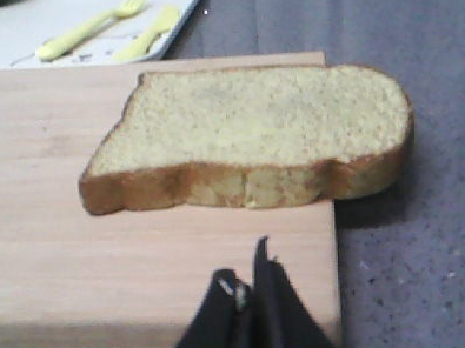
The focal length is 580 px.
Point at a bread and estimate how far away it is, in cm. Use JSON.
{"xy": [278, 135], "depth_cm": 25.7}
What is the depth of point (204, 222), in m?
0.236
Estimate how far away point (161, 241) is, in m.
0.228
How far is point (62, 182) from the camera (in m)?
0.275
